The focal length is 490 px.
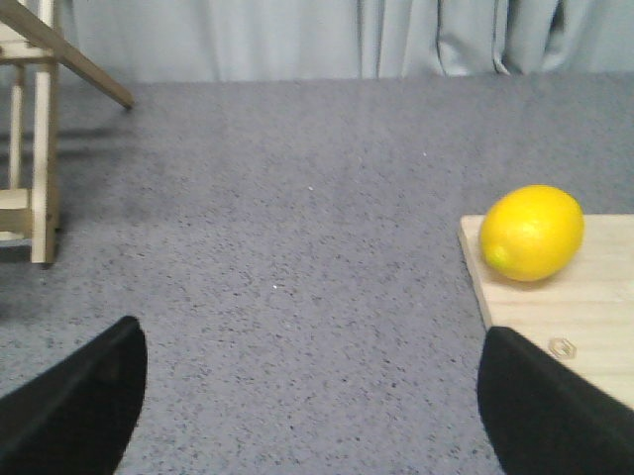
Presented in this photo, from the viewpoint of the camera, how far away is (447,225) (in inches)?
17.70

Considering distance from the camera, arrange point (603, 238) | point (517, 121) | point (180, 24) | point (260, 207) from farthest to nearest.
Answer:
1. point (180, 24)
2. point (517, 121)
3. point (260, 207)
4. point (603, 238)

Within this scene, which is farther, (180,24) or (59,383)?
(180,24)

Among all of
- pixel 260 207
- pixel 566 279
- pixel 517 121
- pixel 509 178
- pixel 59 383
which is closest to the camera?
pixel 59 383

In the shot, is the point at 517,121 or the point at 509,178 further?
the point at 517,121

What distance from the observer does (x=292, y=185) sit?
49.6 cm

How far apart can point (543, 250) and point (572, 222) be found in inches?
1.24

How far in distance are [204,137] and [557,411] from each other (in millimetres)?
529

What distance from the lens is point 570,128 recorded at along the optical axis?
575 mm

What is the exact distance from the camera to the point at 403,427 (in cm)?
30.9

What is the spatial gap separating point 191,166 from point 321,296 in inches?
8.86

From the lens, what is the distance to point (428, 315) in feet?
1.23

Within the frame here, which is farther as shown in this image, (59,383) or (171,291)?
(171,291)

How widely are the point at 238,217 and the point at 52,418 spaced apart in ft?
1.29

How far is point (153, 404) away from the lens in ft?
1.06

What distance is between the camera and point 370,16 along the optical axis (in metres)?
0.64

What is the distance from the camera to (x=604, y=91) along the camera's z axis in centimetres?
64.3

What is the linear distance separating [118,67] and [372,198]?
1.330 feet

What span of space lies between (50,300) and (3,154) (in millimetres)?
241

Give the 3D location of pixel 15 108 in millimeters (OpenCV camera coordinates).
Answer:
(-267, -97, 436)

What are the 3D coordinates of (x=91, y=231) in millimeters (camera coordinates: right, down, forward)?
(-206, 12, 449)

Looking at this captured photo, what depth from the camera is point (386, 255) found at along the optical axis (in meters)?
0.42

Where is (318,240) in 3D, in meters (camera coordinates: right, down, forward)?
(0.001, 0.021, 0.436)
